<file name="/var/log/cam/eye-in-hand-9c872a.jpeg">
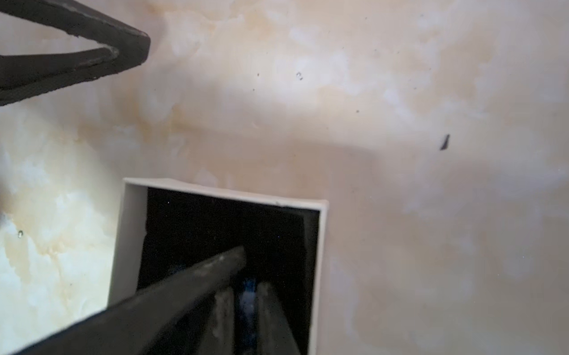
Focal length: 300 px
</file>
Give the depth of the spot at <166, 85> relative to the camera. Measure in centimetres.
14.0
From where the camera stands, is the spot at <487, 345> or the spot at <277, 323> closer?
spot at <277, 323>
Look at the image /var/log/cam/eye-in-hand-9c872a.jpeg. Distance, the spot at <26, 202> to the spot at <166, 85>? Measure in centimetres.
10.1
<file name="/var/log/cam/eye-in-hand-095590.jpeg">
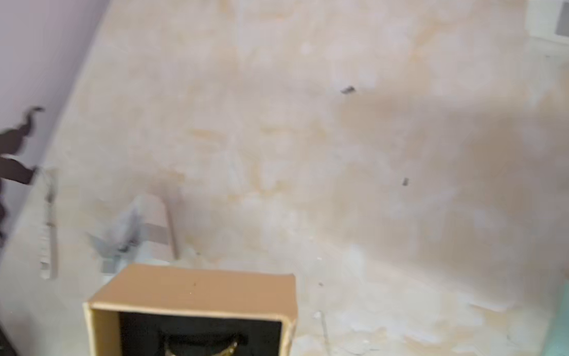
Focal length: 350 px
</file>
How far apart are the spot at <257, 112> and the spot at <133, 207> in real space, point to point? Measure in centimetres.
15.9
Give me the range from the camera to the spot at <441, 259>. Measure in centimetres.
23.2
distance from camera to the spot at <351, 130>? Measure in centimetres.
30.2
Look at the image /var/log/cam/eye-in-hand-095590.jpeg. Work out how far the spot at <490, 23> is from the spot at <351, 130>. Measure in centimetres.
12.2
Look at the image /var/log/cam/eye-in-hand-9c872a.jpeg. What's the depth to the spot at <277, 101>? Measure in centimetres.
13.1
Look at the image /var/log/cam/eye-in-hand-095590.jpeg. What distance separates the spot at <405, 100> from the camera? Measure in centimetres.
28.6
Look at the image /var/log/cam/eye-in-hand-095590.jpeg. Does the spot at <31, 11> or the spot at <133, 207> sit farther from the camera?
spot at <31, 11>
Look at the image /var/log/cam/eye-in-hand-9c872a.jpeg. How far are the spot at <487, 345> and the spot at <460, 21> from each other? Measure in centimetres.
10.8
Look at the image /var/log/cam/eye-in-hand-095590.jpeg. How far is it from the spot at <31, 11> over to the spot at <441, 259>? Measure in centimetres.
73.4
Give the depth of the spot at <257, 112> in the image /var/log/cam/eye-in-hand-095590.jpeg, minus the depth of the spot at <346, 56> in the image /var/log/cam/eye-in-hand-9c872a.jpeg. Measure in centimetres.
24.2
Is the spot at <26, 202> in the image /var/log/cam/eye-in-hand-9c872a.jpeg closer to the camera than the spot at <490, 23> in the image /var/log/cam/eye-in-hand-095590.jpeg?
Yes.
